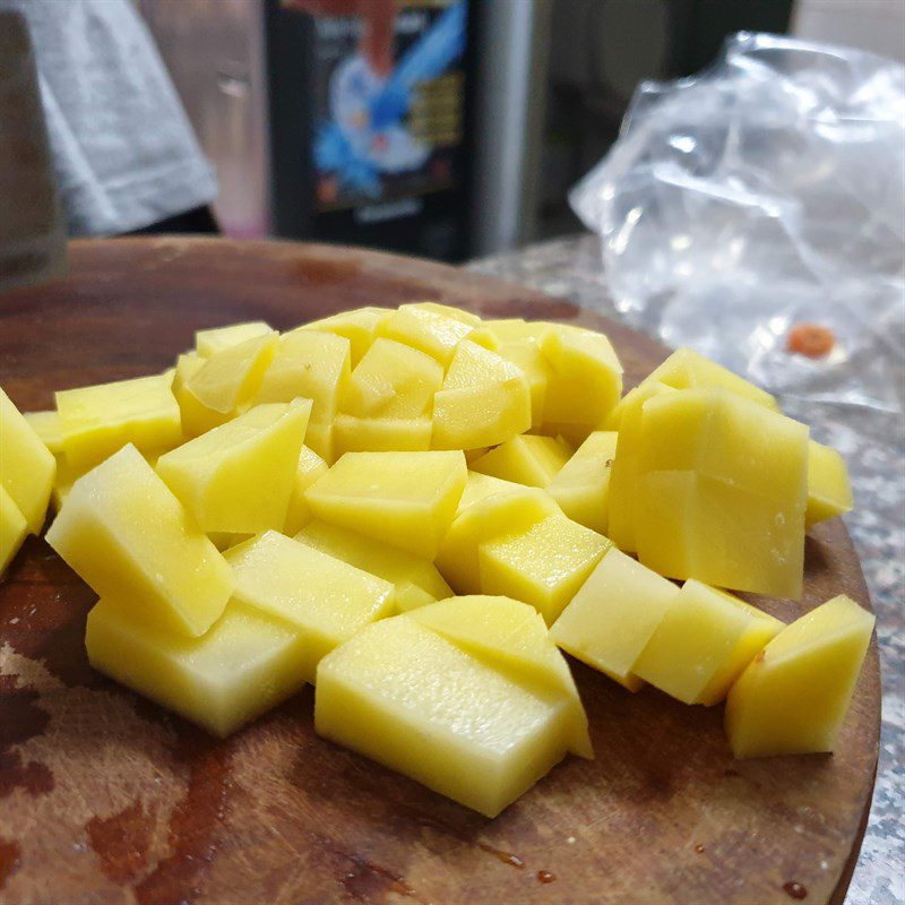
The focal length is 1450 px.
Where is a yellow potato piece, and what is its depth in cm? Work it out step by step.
Pixel: (439, 715)
Edge pixels: (319, 668), (559, 760)
Size in pixels = √((559 - 319)² + (760 - 668)²) = 257 px
Actual size ≈ 3.2 cm
Distance = focal length × actual size / size in pixels = 1450 × 3.2 / 257 = 18.1 cm
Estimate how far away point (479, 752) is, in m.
0.173
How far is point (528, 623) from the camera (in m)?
0.187
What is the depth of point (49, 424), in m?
0.231
